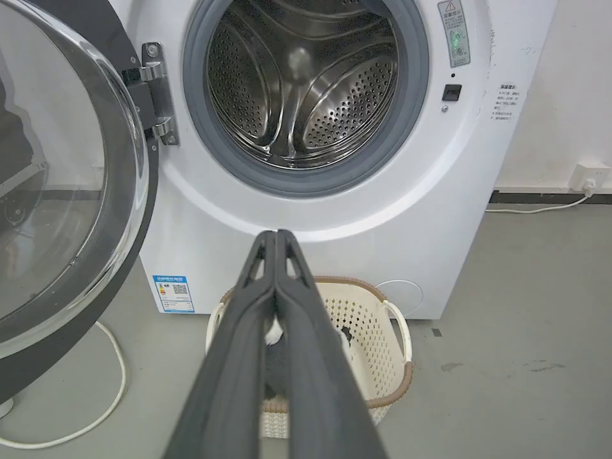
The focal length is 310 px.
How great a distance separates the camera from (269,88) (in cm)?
75.6

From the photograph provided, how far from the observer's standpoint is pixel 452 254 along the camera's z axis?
0.57 metres

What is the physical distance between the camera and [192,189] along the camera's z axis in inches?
19.96

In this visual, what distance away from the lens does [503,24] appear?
0.37m

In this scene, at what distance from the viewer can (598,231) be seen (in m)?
1.01

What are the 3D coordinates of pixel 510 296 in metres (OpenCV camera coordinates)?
(0.495, 0.163, 0.781)

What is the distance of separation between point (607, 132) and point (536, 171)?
0.770ft

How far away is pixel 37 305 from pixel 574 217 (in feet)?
4.62

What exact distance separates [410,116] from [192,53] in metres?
0.31

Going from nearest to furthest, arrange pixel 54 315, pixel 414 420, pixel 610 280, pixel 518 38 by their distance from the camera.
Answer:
pixel 54 315 → pixel 518 38 → pixel 414 420 → pixel 610 280

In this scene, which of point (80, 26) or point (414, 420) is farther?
point (414, 420)

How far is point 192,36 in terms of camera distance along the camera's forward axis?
0.39 metres

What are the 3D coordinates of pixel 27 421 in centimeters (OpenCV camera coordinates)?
(-48.8, 33.9, 49.8)

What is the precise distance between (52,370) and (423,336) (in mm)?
762

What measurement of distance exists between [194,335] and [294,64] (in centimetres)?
66.2

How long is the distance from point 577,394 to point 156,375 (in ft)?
2.58

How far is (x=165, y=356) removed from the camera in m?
0.61

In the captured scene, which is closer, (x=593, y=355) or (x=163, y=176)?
(x=163, y=176)

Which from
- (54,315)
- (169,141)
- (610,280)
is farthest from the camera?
(610,280)

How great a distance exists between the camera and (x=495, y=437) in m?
0.52

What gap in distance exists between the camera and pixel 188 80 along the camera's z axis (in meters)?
0.42

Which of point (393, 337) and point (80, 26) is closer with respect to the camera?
point (80, 26)

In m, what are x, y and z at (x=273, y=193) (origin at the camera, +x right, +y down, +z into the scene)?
(-0.055, -0.060, 0.522)
